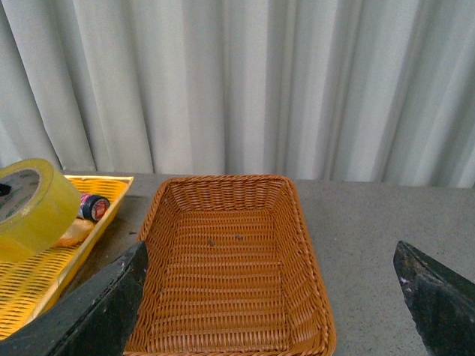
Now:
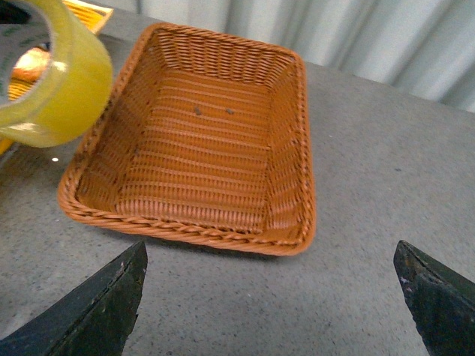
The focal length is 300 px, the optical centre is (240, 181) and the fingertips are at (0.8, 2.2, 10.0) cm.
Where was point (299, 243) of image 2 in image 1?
[323, 351]
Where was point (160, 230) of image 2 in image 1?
out of view
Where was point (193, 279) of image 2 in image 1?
out of view
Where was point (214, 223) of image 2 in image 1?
[241, 347]
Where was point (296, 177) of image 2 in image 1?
[308, 285]
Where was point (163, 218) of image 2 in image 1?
[192, 351]
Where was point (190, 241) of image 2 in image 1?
out of view
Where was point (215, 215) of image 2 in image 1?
[241, 338]
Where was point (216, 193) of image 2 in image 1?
[238, 316]
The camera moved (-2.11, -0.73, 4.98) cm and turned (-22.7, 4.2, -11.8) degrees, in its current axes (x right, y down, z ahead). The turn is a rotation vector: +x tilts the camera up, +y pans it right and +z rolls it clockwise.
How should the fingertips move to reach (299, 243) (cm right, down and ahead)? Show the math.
Match in image 1: (323, 351)
Lens distortion: small
Without the rotation = (323, 351) rotated by (22.7, -4.2, 11.8) degrees = (271, 225)
Parallax in x = 271 - 299 = -28 px
Pixels from centre = 271 - 240 = 31 px
Depth = (focal length * move right - pixels from centre * move ahead) / parallax = (300 * (-2.11) - 31 * 4.98) / (-28) = (-633 - 154.38) / (-28) = -787.38 / (-28) = 28.1 cm
Right of the camera = (x - centre x) * depth / focal length = (299 - 240) * 28.1 / 300 = 5.5 cm
Down from the camera = (y - centre y) * depth / focal length = (243 - 181) * 28.1 / 300 = 5.8 cm
Offset = (right, down, depth) - fingertips = (5.5, 5.8, 28.1) - (0.8, 2.2, 10.0) = (4.7, 3.6, 18.1) cm
Between the fingers? no
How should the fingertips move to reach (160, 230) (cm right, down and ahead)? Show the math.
Match in image 1: out of view, so can't triangulate
Depth by eye ~ 25.5 cm
Right of the camera = (x - centre x) * depth / focal length = (160 - 240) * 25.5 / 300 = -6.8 cm
Down from the camera = (y - centre y) * depth / focal length = (230 - 181) * 25.5 / 300 = 4.2 cm
Offset = (right, down, depth) - fingertips = (-6.8, 4.2, 25.5) - (0.8, 2.2, 10.0) = (-7.6, 2.0, 15.5) cm
Between the fingers? no
